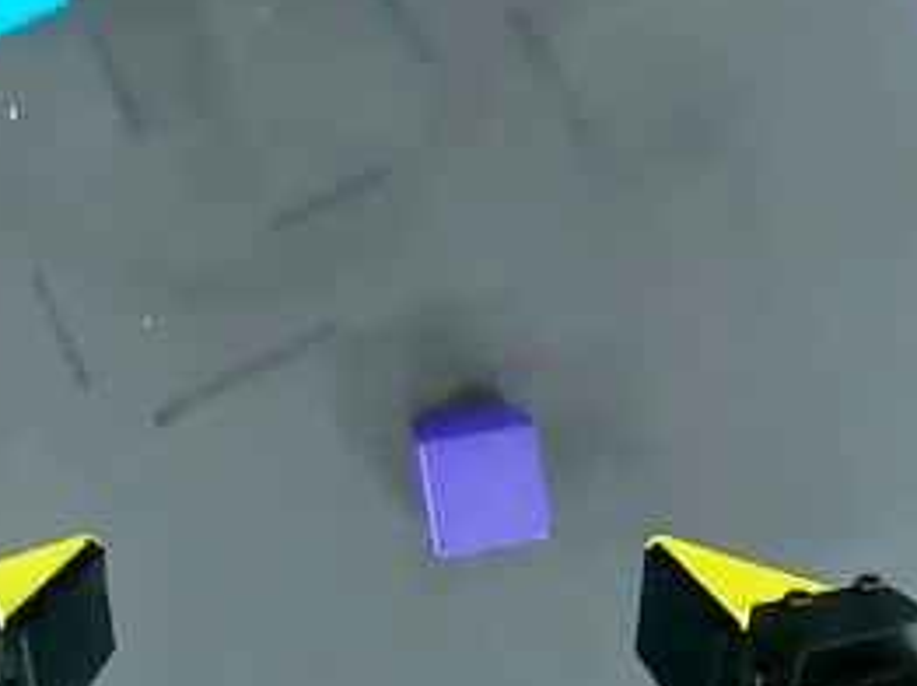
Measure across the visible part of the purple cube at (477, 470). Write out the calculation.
Physical size ≈ 3.0 cm
Edges: (419, 481), (539, 459)
Size in the image = √((539 − 419)² + (481 − 459)²) = 122 px
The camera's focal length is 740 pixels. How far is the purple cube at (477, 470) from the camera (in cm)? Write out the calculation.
Distance from the camera = focal length × physical size ÷ size in the image = 740 × 3.0 ÷ 122 = 18.2 cm
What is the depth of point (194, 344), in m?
0.20
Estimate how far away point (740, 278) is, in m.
0.21
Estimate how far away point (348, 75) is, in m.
0.21
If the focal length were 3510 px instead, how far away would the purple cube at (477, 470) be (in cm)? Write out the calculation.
Distance from the camera = focal length × physical size ÷ size in the image = 3510 × 3.0 ÷ 122 = 86.3 cm
